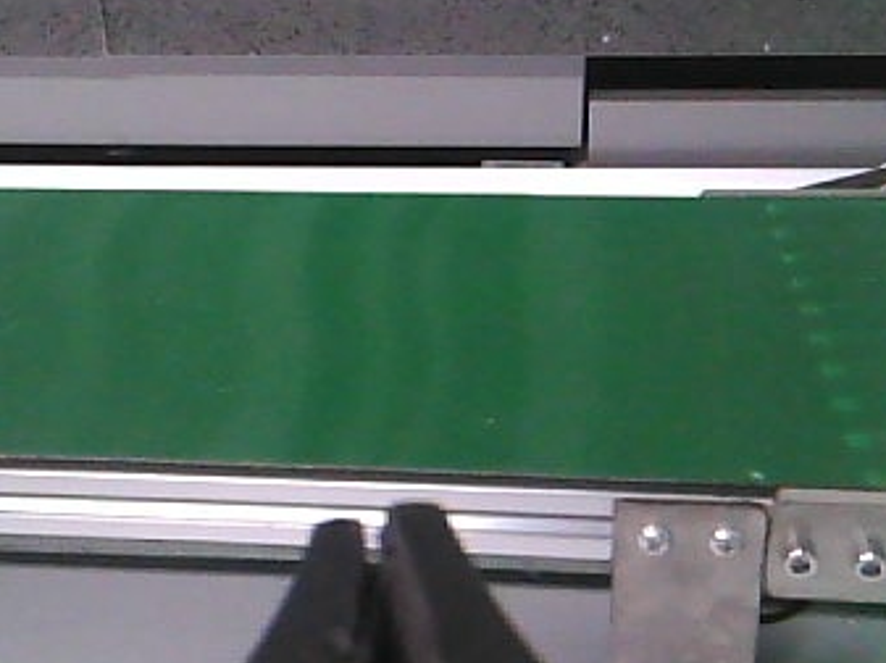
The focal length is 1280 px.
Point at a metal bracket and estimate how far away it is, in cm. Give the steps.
Location: (687, 561)
Opposite edges: (614, 611), (759, 613)
Span in pixels = sqrt((759 - 614)^2 + (613 - 611)^2) = 145 px
True span: about 3.2 cm
Depth = focal length * true span / span in pixels = 1280 * 3.2 / 145 = 28.2 cm
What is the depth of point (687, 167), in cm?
56.6
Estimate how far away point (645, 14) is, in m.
0.53
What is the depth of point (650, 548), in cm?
28.5
